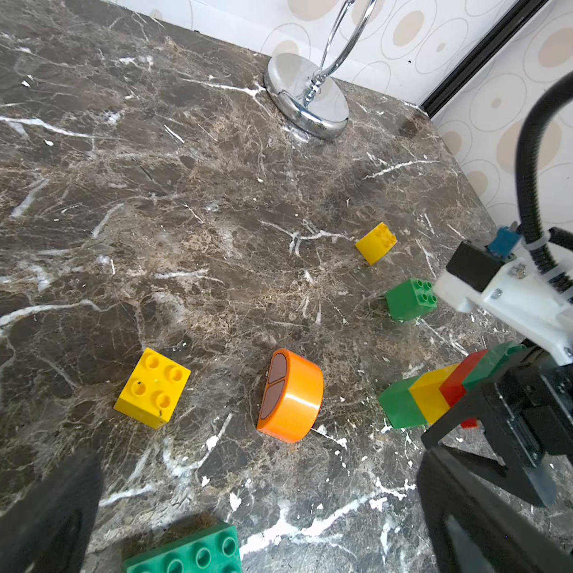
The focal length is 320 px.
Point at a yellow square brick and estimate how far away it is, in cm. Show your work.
Location: (153, 387)
Edge pixels: (129, 377), (178, 401)
Size in pixels = √((178 − 129)² + (401 − 377)²) = 55 px
Real size ≈ 3.1 cm
Depth = focal length × real size / size in pixels = 320 × 3.1 / 55 = 18.0 cm
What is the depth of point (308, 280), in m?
0.340
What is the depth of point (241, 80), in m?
0.442
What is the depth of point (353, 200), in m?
0.443
